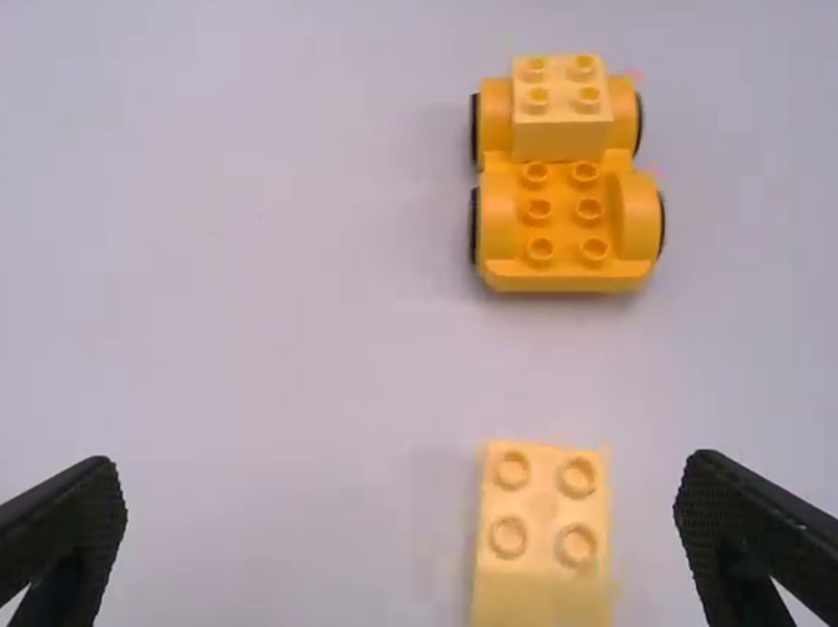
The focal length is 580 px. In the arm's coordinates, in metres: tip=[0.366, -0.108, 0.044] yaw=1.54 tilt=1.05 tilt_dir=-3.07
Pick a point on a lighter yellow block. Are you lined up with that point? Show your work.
Lighter yellow block: at (560, 111)
Going straight down, the gripper lands at: (450, 557)
Offset right in the image ≈ 0.046 m
Offset up in the image ≈ 0.126 m
Image right, in the arm's axes = (cos(yaw), sin(yaw)) = (cos(1.54), sin(1.54)) = (0.031, 1.000)
Image up, in the arm's axes = (-sin(yaw), cos(yaw)) = (-1.000, 0.031)
Move = offset right × image right + offset up × image up = 0.046 × (0.031, 1.000) + 0.126 × (-1.000, 0.031) = (-0.125, 0.050) m
Goal = tip + move = (0.366, -0.108) + (-0.125, 0.050) = (0.241, -0.058) m
Distance to move = √((-0.125)² + 0.050²) = 0.135 m
Lined up (within 0.02 m)? 0.135 ≥ 0.02, so no
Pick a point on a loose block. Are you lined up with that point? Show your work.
Loose block: at (542, 530)
Going straight down, the gripper lands at: (450, 557)
Offset right in the image ≈ 0.024 m
Offset up in the image ≈ 0.003 m
Image right, in the arm's axes = (cos(yaw), sin(yaw)) = (cos(1.54), sin(1.54)) = (0.031, 1.000)
Image up, in the arm's axes = (-sin(yaw), cos(yaw)) = (-1.000, 0.031)
Move = offset right × image right + offset up × image up = 0.024 × (0.031, 1.000) + 0.003 × (-1.000, 0.031) = (-0.002, 0.024) m
Goal = tip + move = (0.366, -0.108) + (-0.002, 0.024) = (0.364, -0.084) m
Distance to move = √((-0.002)² + 0.024²) = 0.024 m
Lined up (within 0.02 m)? 0.024 ≥ 0.02, so no
